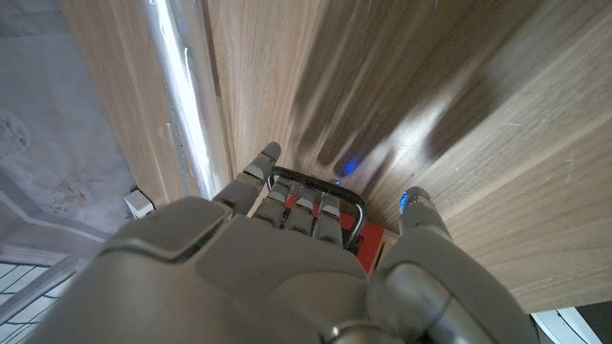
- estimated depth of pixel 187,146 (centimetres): 27.7
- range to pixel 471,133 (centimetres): 13.9
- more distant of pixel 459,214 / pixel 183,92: pixel 183,92
